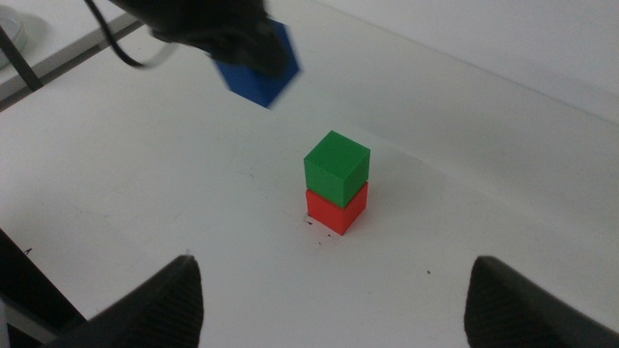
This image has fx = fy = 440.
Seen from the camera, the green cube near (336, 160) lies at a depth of 42.9 centimeters.
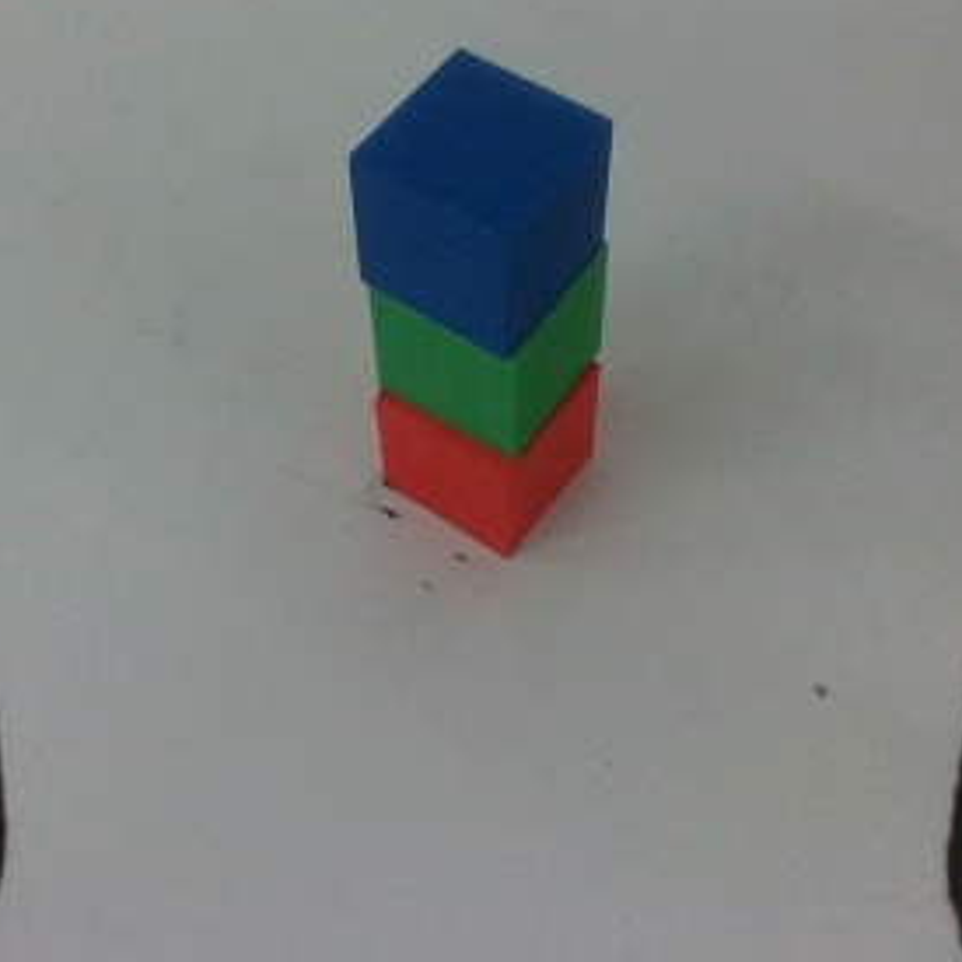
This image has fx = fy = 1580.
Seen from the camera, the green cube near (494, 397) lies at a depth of 43.6 centimeters.
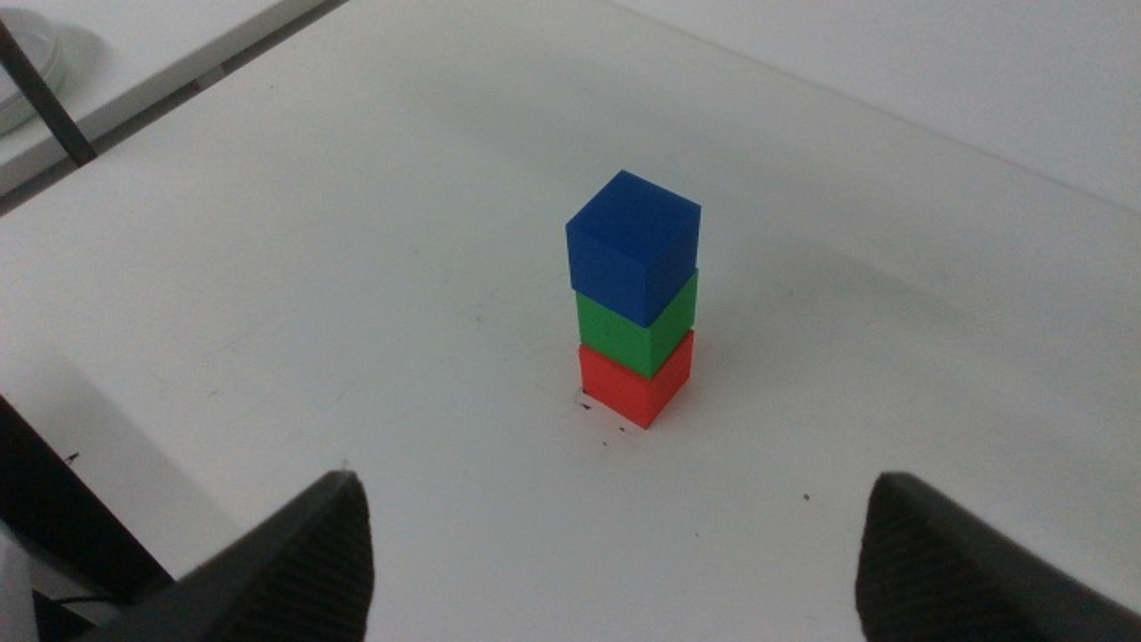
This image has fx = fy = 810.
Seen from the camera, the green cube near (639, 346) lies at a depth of 43.5 centimeters.
